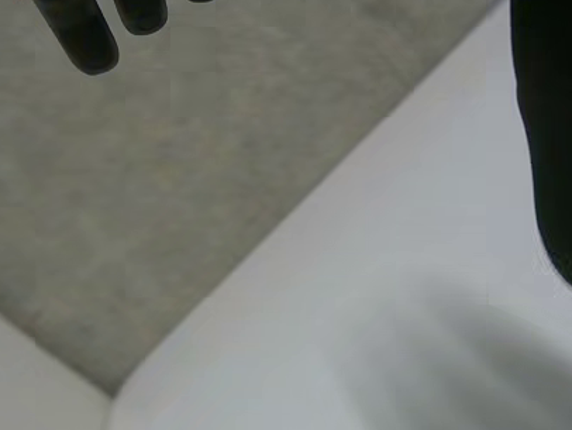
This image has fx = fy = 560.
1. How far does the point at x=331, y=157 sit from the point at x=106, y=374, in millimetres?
403 millimetres
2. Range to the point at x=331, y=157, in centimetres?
71.2 centimetres
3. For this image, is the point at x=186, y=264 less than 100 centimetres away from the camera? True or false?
True
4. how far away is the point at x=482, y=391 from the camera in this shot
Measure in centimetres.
27.2 centimetres
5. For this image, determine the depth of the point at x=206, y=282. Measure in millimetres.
721 millimetres
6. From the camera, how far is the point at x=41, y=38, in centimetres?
62.1 centimetres
